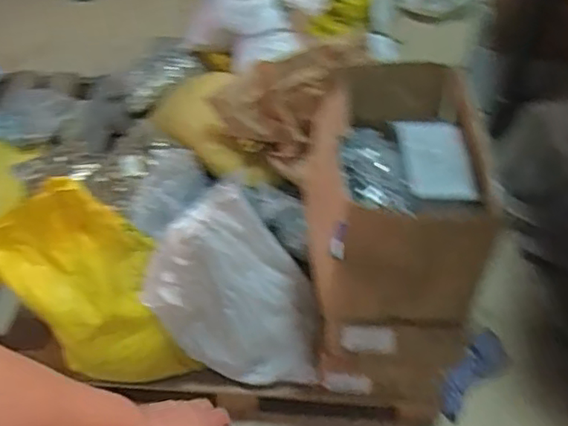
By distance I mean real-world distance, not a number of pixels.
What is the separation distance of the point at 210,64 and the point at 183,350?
931 millimetres

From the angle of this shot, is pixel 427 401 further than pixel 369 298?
Yes

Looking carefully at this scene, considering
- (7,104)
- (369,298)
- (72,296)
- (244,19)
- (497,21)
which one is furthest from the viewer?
(497,21)

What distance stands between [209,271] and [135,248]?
0.25 m

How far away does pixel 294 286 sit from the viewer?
1324mm

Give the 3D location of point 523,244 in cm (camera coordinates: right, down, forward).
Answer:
(69.6, 8.8, 176.0)

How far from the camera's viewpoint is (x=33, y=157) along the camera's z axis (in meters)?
1.80

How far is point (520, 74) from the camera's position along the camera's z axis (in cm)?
198.6

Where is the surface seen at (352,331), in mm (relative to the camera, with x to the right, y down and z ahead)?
(128, 221, 1153)

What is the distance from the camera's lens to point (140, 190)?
153.7cm

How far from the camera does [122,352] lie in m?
1.26

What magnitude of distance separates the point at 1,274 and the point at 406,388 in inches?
34.03

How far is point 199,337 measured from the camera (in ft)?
4.10

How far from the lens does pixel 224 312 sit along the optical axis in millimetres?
1228

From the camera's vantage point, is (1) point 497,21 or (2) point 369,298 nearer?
(2) point 369,298

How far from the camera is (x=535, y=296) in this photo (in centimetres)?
172.6

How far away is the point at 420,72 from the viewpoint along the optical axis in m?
1.22

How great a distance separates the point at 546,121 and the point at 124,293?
135.9 centimetres

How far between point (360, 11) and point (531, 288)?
3.266ft

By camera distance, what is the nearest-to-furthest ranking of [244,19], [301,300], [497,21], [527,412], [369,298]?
[369,298] → [301,300] → [527,412] → [244,19] → [497,21]

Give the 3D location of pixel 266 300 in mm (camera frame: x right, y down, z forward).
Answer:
(-37, 181, 1261)

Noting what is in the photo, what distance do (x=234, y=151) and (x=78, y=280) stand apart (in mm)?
549

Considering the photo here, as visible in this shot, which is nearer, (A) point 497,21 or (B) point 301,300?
(B) point 301,300
